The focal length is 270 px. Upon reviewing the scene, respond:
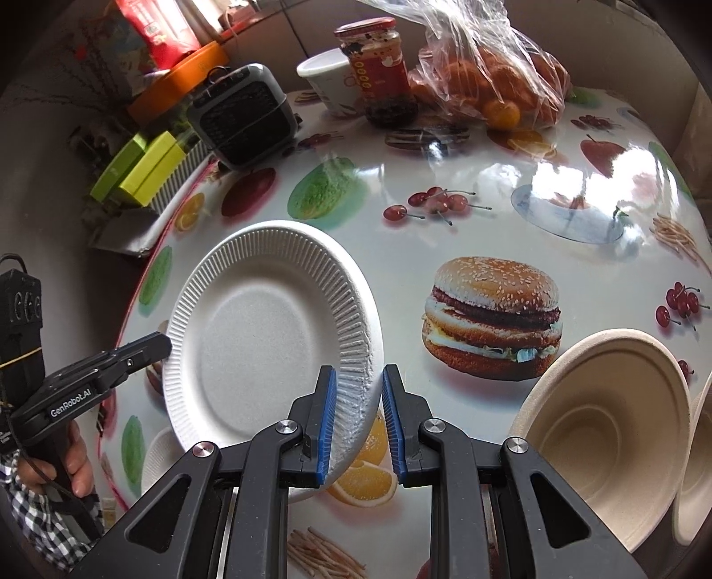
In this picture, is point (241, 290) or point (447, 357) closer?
point (447, 357)

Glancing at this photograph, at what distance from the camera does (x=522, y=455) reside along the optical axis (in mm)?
61

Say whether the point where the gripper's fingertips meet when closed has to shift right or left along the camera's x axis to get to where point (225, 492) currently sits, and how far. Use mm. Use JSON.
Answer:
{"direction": "left", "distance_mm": 42}

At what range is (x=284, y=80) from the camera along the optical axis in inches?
18.48

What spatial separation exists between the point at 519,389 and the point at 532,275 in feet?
0.254

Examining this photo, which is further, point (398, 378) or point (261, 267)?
point (261, 267)

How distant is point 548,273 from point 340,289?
0.143 meters

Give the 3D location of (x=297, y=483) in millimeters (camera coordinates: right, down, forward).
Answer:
(-17, 53, 67)

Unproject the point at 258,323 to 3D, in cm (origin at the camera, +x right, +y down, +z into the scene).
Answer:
(-6.1, 1.3, 16.5)

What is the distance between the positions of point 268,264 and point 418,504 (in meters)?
0.178

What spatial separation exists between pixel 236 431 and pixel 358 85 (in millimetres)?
345

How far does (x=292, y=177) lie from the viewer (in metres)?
0.284

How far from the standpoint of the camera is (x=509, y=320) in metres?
0.154

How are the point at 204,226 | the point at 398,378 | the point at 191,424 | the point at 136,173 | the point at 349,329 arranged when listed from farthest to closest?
the point at 136,173, the point at 204,226, the point at 191,424, the point at 349,329, the point at 398,378

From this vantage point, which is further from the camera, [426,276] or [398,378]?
[426,276]

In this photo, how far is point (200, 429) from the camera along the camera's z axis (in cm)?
15.4

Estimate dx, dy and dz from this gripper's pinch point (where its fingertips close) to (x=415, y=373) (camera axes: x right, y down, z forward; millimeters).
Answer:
(36, 7, 32)

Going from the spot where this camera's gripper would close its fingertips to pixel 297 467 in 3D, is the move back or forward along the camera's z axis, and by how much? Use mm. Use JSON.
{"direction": "back", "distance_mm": 62}

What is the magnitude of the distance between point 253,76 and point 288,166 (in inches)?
5.07

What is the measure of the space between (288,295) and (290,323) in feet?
0.058

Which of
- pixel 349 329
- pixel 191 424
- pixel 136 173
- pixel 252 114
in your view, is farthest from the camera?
pixel 136 173

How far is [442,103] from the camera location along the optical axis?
0.764ft

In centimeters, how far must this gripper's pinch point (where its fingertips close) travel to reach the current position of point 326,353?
2.2

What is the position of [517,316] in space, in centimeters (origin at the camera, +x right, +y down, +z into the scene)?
(10.3, 0.8, 15.3)

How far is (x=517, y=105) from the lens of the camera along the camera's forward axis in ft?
0.615

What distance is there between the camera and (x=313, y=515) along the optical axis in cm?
14.0

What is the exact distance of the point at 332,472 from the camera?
0.114 m
